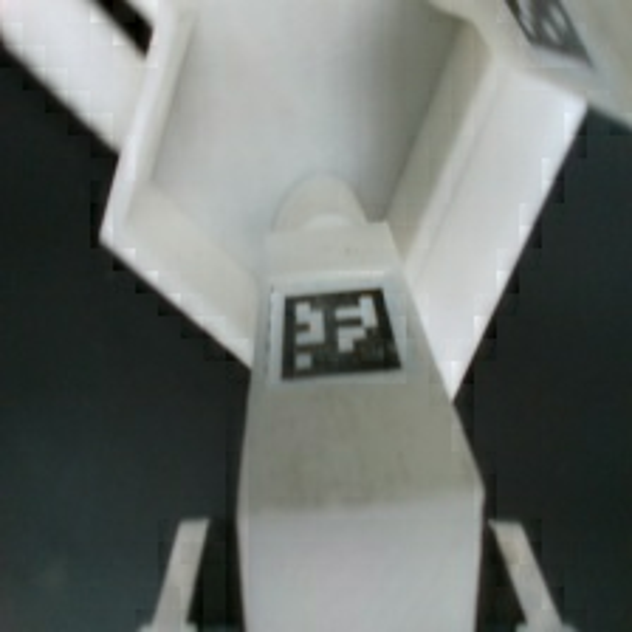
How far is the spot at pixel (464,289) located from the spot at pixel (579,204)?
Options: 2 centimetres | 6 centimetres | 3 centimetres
6 centimetres
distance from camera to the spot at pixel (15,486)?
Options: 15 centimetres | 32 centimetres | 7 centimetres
15 centimetres
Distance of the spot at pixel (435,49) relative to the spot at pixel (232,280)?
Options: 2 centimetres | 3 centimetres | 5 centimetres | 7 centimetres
7 centimetres
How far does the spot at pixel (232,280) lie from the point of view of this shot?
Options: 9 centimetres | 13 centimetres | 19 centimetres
13 centimetres
